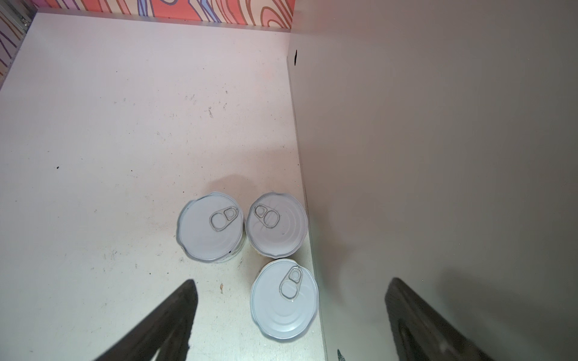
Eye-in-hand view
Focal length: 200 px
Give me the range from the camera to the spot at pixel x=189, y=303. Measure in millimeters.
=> 89 mm
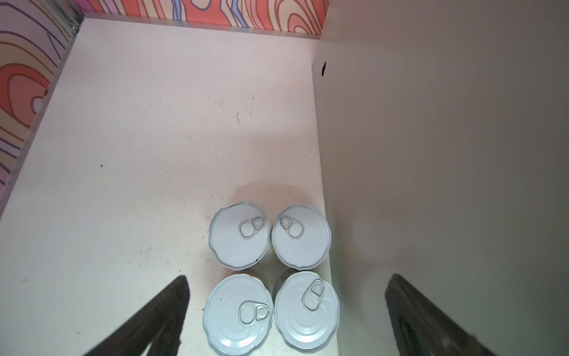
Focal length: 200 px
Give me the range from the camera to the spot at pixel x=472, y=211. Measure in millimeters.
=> 105 mm
